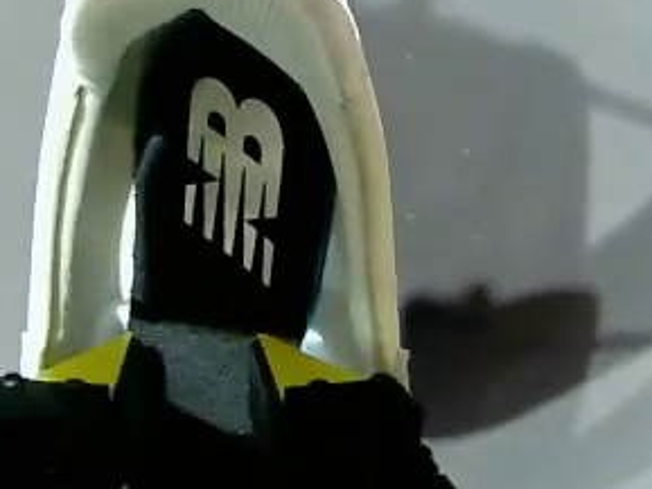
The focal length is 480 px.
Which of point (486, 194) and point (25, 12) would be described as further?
point (486, 194)

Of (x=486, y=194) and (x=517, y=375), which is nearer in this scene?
(x=486, y=194)

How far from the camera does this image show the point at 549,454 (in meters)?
0.252

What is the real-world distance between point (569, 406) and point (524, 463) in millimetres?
41

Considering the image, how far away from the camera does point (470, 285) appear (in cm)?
20.8

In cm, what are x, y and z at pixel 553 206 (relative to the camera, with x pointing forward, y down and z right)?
(20.9, -1.4, 10.9)

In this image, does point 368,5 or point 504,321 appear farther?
point 504,321

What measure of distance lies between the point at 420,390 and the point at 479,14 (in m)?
0.168

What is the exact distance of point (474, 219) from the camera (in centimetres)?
20.1

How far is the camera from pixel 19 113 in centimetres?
15.3

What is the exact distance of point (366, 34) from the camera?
0.174m

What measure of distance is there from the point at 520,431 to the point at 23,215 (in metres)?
0.270

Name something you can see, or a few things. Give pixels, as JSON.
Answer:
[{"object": "insole", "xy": [231, 170]}]

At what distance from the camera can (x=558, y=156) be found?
0.668ft

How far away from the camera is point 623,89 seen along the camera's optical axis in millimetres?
205

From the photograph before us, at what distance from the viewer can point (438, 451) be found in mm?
230

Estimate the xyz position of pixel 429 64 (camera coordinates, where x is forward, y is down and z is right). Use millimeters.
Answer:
(181, -70, 44)

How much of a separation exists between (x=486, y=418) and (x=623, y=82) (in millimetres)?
183
